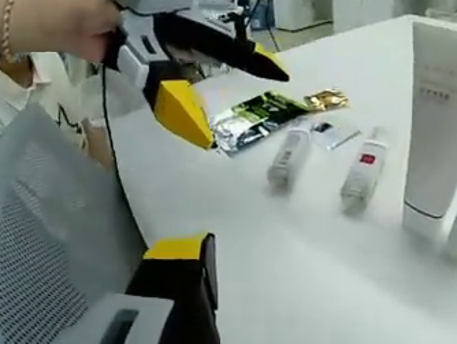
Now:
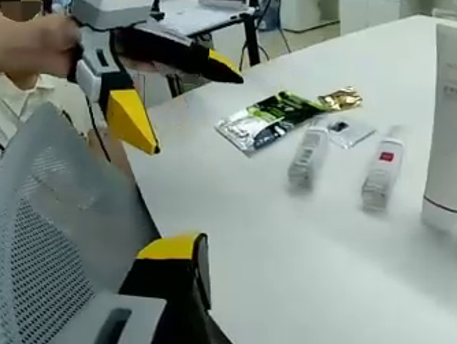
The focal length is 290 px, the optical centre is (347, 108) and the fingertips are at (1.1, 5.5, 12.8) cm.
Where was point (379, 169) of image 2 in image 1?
[359, 172]
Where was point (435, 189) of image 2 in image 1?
[415, 194]
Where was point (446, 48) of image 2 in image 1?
[423, 49]
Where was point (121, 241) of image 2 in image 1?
[102, 243]
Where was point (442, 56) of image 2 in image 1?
[419, 57]
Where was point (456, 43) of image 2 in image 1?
[433, 43]
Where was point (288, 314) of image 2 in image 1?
[264, 318]
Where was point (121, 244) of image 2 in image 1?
[102, 246]
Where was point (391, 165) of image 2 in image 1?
[372, 168]
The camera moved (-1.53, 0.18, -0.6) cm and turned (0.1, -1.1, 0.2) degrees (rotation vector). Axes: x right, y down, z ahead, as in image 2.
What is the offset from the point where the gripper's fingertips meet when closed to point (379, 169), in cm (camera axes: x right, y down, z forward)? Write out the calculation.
Match in image 1: (359, 172)
Lens distortion: small
With the camera's turn undone = (359, 172) rotated by (-0.1, 1.1, -0.2) degrees = (365, 173)
Parallax in x = 365 - 379 = -14 px
Pixels from centre = 365 - 347 = 18 px
Depth = (focal length × move right - pixels from centre × move ahead) / parallax = (290 × (-1.53) - 18 × (-0.6)) / (-14) = (-443.7 - (-10.8)) / (-14) = -432.9 / (-14) = 30.9 cm
Right of the camera = (x - centre x) × depth / focal length = (379 - 347) × 30.9 / 290 = 3.4 cm
Down from the camera = (y - centre y) × depth / focal length = (169 - 108) × 30.9 / 290 = 6.5 cm
From the fingertips = (right, down, depth) - fingertips = (3.4, 6.5, 30.9) - (1.1, 5.5, 12.8) = (2.3, 1.0, 18.1) cm
Is that point where the fingertips would close? no
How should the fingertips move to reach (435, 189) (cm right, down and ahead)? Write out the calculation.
Match in image 1: (415, 194)
Lens distortion: too large to triangulate
Estimated depth ≈ 24.3 cm
Right of the camera ≈ 7.9 cm
Down from the camera ≈ 7.3 cm
From the fingertips = (right, down, depth) - fingertips = (7.9, 7.3, 24.3) - (1.1, 5.5, 12.8) = (6.8, 1.8, 11.5) cm
Is that point where the fingertips would close? no
